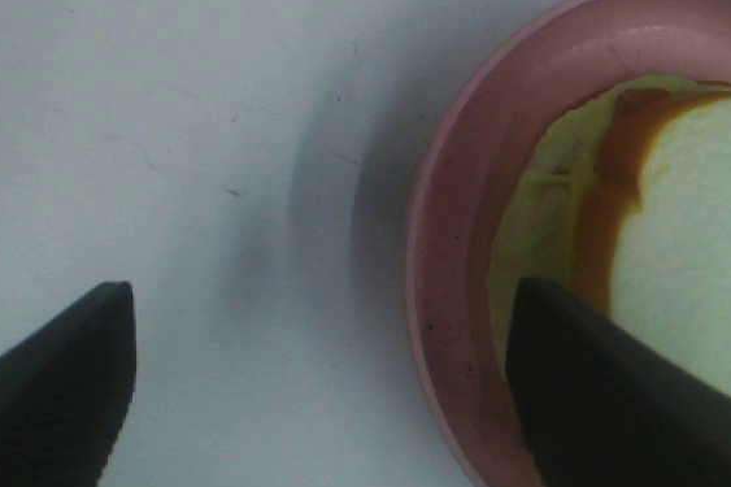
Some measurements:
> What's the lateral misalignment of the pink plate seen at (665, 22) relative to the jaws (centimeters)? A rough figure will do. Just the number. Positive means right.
+13
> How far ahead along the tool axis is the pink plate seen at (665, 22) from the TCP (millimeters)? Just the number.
137
